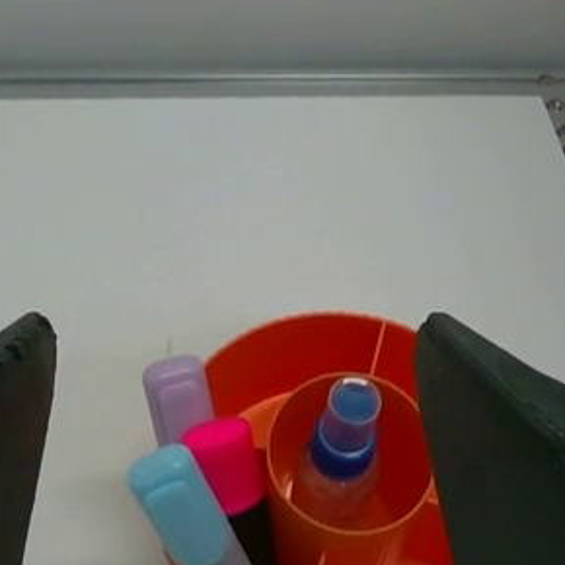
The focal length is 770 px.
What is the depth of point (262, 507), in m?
0.283
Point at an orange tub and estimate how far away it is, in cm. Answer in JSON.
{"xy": [285, 336], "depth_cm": 34.3}
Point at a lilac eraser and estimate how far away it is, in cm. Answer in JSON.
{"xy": [176, 394], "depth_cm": 27.9}
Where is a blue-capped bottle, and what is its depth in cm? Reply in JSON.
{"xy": [347, 433], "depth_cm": 25.0}
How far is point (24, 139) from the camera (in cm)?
54.5
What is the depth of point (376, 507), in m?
0.285
